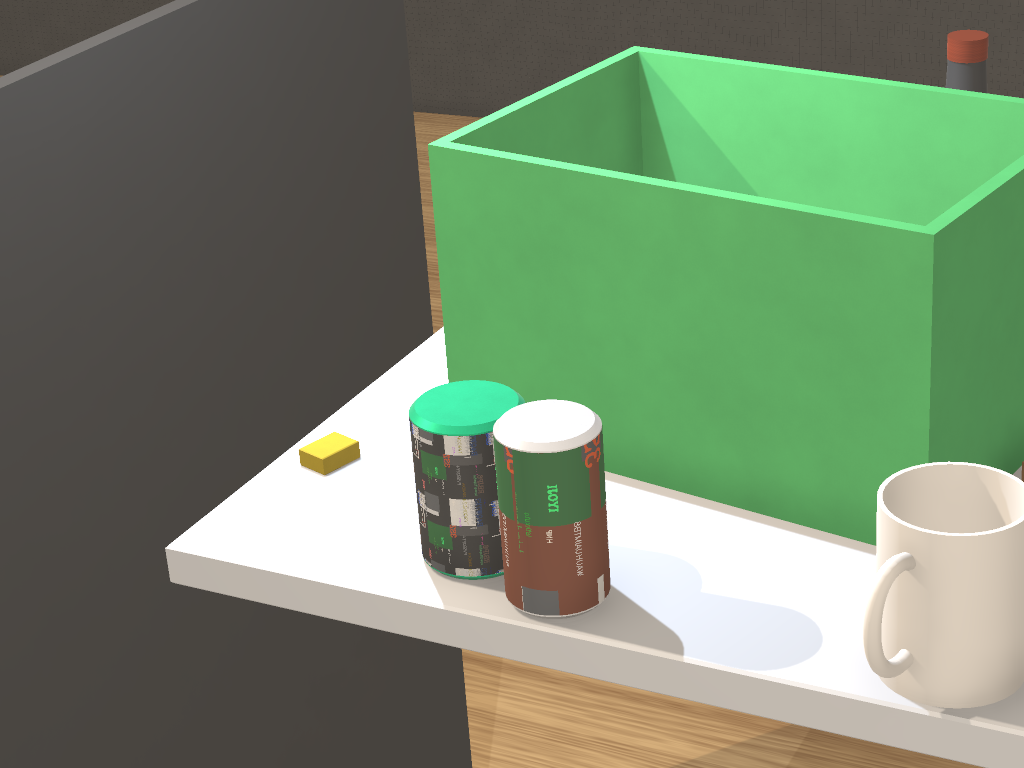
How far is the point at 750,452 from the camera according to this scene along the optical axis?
1342 mm

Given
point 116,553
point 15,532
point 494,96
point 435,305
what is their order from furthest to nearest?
point 494,96 → point 435,305 → point 116,553 → point 15,532

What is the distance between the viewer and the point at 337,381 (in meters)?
2.04

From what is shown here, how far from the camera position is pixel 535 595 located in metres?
1.25

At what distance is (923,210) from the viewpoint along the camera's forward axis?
148.3cm

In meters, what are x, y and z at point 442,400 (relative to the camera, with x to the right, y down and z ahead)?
(-0.044, 0.010, 1.292)

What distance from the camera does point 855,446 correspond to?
128.9 centimetres

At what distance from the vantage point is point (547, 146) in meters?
1.51

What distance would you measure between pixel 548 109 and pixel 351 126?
53.0 centimetres

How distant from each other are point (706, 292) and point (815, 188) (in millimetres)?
257

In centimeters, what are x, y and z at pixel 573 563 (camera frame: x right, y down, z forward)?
(3.7, 10.9, 123.6)

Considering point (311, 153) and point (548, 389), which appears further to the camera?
point (311, 153)

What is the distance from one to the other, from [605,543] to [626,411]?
163 millimetres

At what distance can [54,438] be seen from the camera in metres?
1.66

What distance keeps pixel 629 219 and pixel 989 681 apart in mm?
383

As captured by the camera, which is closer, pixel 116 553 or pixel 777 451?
pixel 777 451

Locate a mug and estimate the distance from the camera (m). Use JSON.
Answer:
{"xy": [948, 585], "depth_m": 1.110}

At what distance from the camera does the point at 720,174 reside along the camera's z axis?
5.179 feet

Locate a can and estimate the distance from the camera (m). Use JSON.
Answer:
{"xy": [552, 508], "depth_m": 1.217}
